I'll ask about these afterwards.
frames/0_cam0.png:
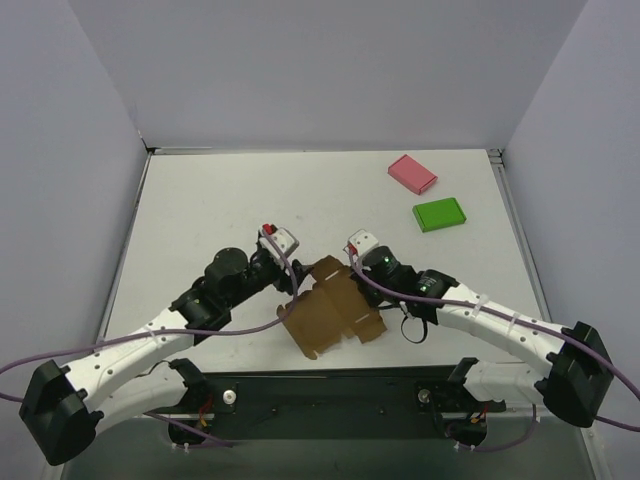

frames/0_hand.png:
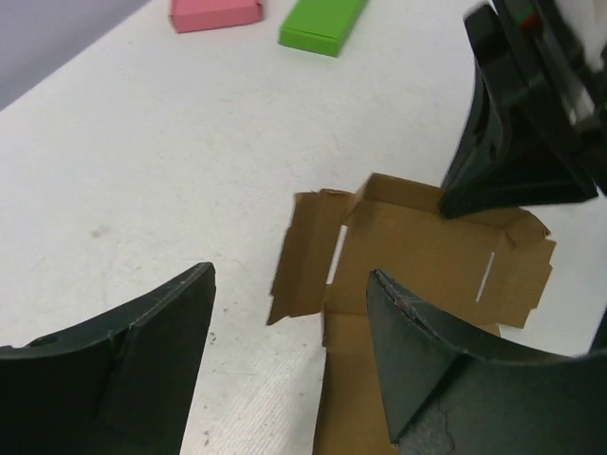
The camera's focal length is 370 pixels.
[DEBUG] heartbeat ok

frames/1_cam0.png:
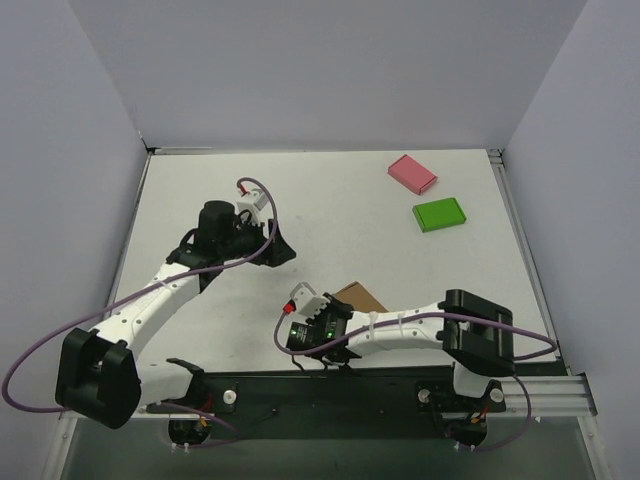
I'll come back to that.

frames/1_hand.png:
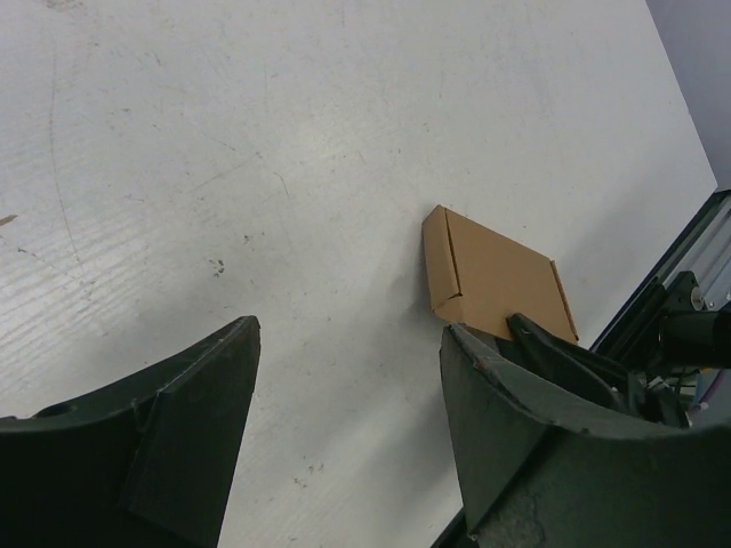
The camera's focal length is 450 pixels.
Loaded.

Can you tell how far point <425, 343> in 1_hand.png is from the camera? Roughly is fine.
35 cm.
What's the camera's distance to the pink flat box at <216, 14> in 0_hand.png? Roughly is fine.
52 cm.
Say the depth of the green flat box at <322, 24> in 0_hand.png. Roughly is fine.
48 cm.
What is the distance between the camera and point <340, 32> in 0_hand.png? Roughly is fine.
47 cm.
